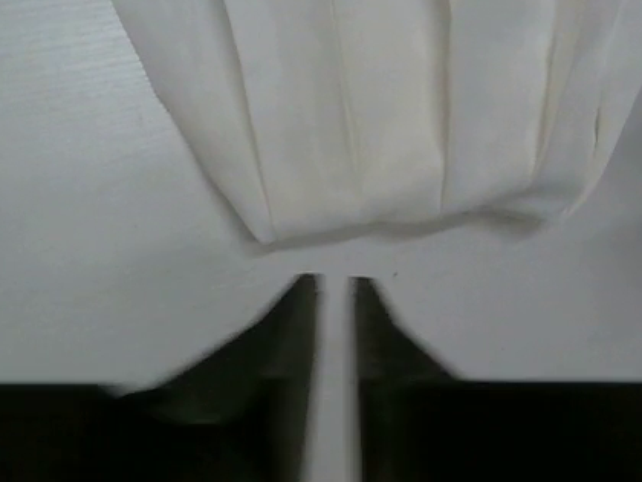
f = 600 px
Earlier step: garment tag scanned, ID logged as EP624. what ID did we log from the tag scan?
The logged tag ID was EP624.
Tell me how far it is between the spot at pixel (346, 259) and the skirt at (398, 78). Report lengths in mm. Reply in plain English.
Close to 109 mm.
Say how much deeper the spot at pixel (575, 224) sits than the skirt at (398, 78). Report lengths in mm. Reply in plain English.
Something like 94 mm.
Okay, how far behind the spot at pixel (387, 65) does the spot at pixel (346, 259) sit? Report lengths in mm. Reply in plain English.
Looks like 59 mm.
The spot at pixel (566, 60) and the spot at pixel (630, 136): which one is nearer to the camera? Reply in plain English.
The spot at pixel (566, 60) is in front.
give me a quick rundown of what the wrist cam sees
A piece of white pleated fabric lies on a pale surface, running off the top of the frame. Two dark gripper fingers come in from the bottom with a narrow gap between them. Nothing is held between the fingers.
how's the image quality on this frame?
It's dim and a bit soft, with the gripper fingers looking blurry.
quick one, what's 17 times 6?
17 times 6 is 102.
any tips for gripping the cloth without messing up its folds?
Pinch the near edge gently and move slowly so the pleats stay flat.
